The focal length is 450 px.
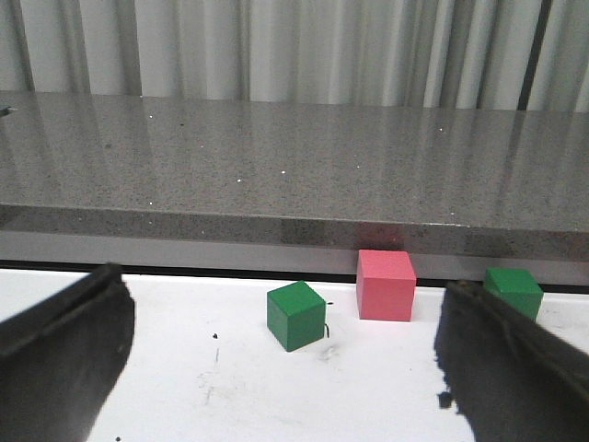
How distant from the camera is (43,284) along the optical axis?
581 mm

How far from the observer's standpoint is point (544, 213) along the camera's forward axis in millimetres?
592

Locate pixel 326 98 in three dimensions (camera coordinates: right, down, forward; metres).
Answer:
(0.075, -0.249, 1.098)

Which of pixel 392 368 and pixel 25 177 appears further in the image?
pixel 25 177

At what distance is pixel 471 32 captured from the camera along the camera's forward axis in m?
1.028

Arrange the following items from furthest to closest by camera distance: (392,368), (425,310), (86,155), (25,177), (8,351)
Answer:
(86,155), (25,177), (425,310), (392,368), (8,351)

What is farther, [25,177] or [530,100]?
[530,100]

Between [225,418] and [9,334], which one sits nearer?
[9,334]

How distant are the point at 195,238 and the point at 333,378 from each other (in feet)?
0.816

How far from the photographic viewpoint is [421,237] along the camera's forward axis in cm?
56.4

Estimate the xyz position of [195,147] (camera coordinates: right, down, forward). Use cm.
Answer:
(-17.4, -9.2, 78.9)

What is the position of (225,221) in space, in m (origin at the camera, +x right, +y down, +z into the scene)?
(-0.088, 0.026, 0.572)

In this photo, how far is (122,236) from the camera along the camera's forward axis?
589 mm

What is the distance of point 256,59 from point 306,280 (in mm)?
640

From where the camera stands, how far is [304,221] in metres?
0.565

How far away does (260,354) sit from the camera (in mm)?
479

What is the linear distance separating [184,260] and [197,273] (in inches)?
1.03

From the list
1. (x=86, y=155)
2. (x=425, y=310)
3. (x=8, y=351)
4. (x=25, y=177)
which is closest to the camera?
(x=8, y=351)

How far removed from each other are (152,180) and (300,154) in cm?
25.0

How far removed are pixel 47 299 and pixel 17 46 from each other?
4.248ft

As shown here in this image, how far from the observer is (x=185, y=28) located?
1.063m

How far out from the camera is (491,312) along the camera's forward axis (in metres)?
0.084

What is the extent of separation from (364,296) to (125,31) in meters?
0.916
